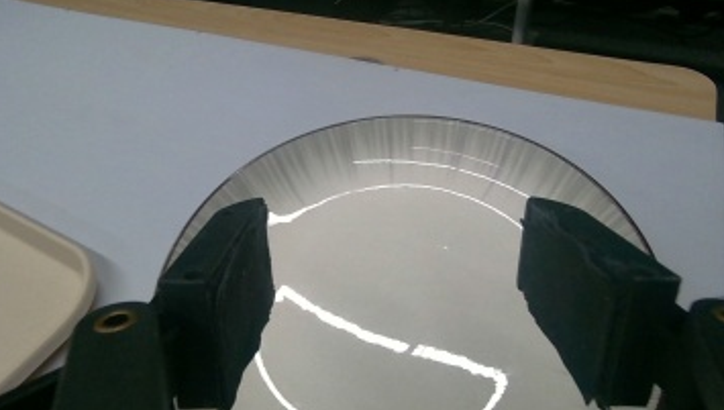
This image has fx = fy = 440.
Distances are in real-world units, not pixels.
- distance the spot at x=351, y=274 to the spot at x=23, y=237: 7 inches
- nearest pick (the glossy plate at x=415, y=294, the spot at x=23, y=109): the glossy plate at x=415, y=294
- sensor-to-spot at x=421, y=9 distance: 74 inches
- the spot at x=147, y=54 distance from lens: 15 inches
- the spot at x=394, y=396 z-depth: 6 inches
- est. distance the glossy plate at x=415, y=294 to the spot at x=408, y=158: 3 inches
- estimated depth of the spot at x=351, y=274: 8 inches
